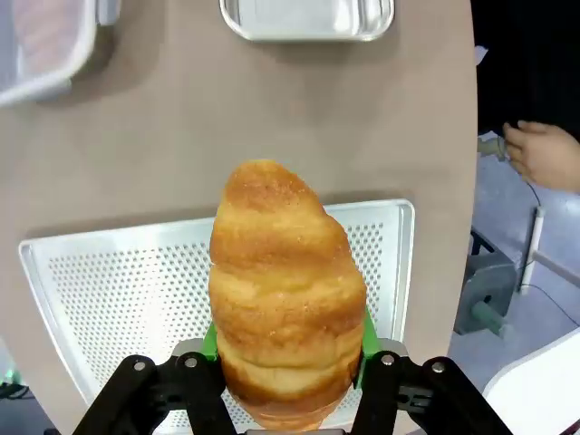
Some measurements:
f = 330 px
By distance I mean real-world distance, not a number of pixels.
Question: Next, the distance between the spot at pixel column 203, row 290 and the spot at pixel column 438, row 333.
Answer: 29.2 cm

Question: What depth does the camera see the spot at pixel column 351, row 30 at?
Answer: 20.7 cm

Question: Say the depth of the spot at pixel column 203, row 290.
Answer: 30.7 cm

Question: How distant is the spot at pixel column 351, row 30 from the spot at pixel column 314, row 201?
Answer: 17.6 cm

Question: Does the spot at pixel column 438, row 333 fall at a range of less than 60 cm from the camera? (Y/N)
Answer: Y

Question: I'm wondering how far the spot at pixel column 302, row 332 is from the spot at pixel column 187, row 393.
Answer: 3.9 cm

Question: Tell me how far into the scene the spot at pixel column 302, row 332 sits, measured from the camera.
Answer: 9.2 cm

Question: What's the distance from my viewpoint to the spot at pixel column 187, row 393?
Answer: 8.3 cm

